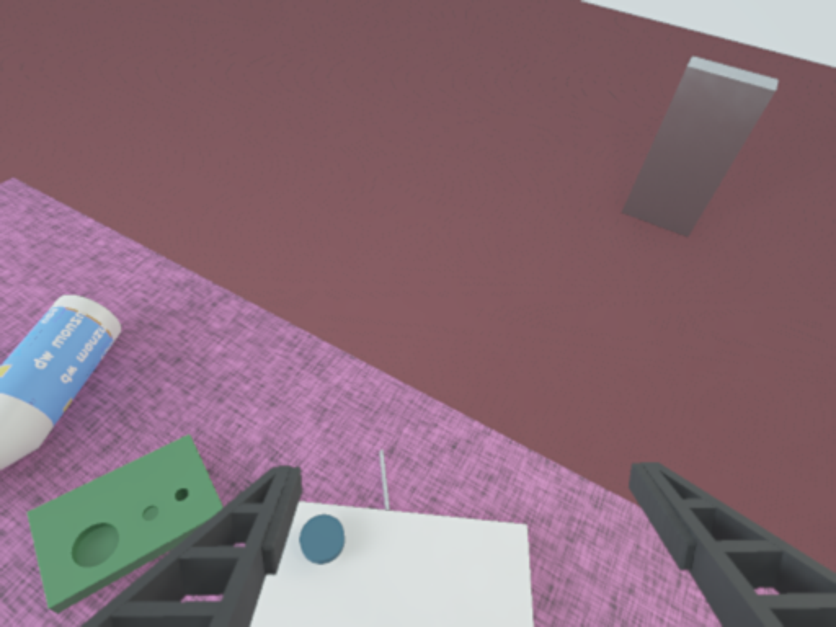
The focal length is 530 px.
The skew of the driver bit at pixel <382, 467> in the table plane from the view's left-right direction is 82°.
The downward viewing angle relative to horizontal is 49°.
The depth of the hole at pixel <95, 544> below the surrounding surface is 1 cm.
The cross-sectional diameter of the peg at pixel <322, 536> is 4 cm.
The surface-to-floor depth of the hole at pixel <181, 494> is 1 cm.
